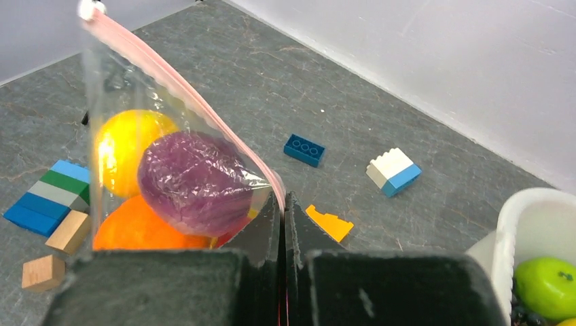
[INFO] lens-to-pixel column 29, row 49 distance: 0.599 m.
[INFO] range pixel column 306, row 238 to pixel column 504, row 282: 0.273 m.
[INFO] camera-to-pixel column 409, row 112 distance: 0.604 m.
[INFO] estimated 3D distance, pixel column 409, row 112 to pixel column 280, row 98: 0.266 m.
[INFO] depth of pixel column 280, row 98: 0.588 m.
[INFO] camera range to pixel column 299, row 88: 0.610 m.
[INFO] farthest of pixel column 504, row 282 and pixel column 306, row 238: Pixel column 504, row 282.
